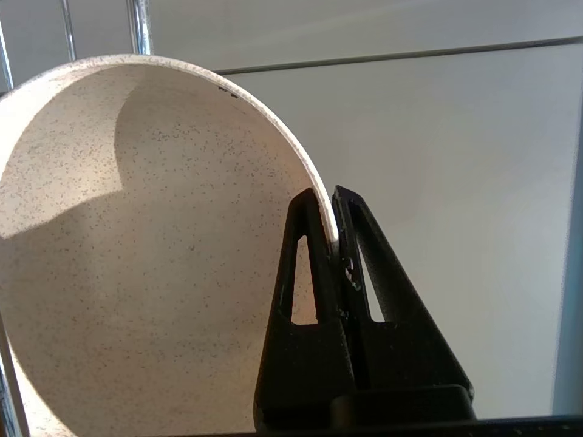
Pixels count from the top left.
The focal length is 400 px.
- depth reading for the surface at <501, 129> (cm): 21.2
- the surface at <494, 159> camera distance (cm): 21.7
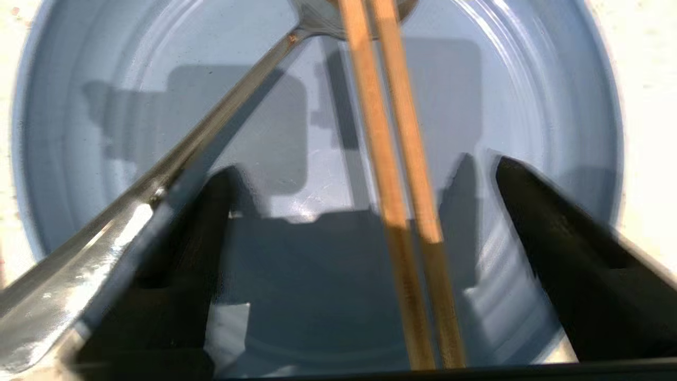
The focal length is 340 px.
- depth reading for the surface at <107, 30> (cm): 12.3
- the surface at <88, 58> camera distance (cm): 12.0
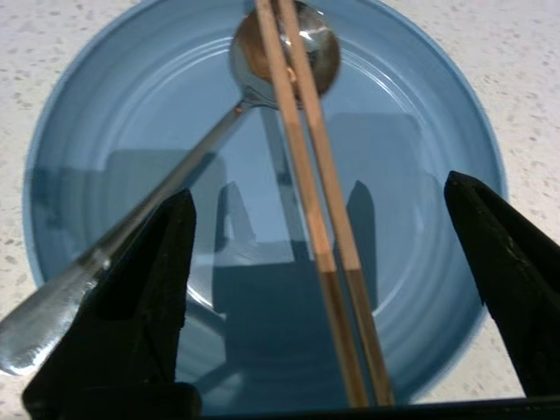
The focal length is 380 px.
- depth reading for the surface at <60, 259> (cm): 16.8
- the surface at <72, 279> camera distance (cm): 15.6
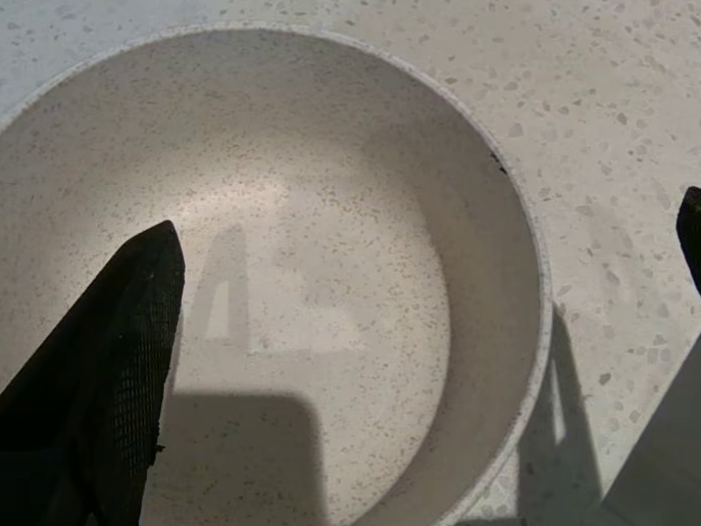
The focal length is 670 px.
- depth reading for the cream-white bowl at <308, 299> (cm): 17.4
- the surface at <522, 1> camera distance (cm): 22.5
